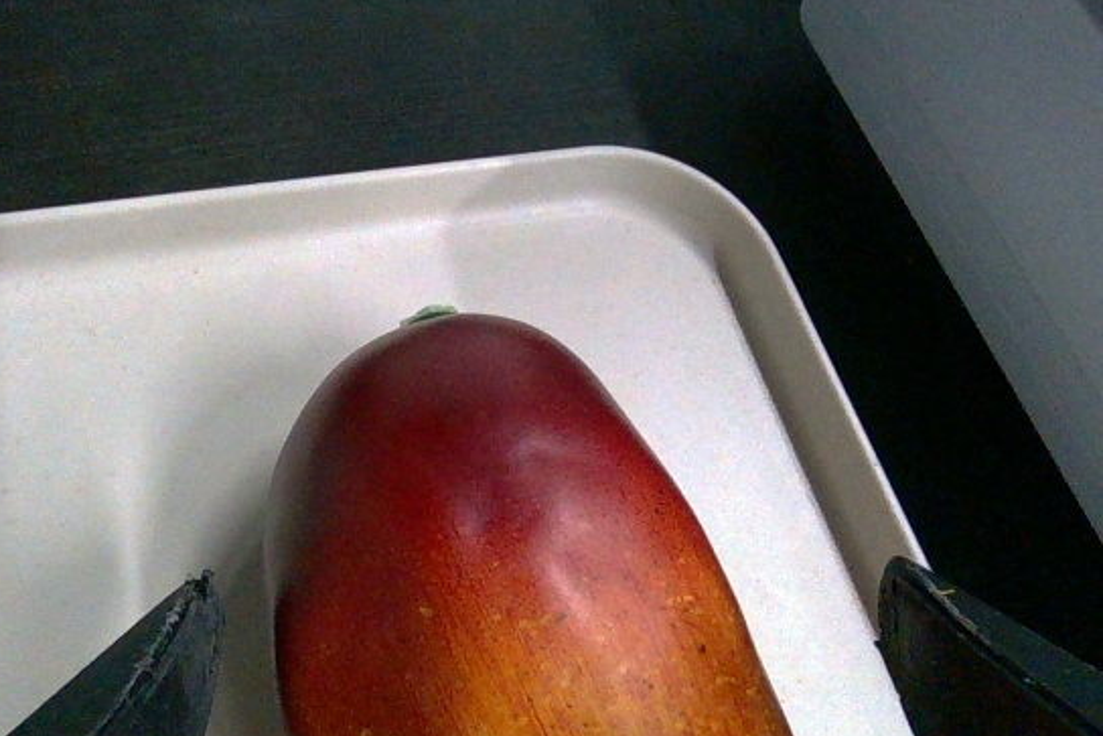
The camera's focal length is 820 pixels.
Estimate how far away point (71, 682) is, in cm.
7.9
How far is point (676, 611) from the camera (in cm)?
9.2
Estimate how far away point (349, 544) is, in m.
0.094
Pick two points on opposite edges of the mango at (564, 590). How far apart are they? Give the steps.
Actual size ≈ 5.6 cm
Edge pixels: (270, 590), (730, 590)
Apparent size = 730 − 270 = 460 px
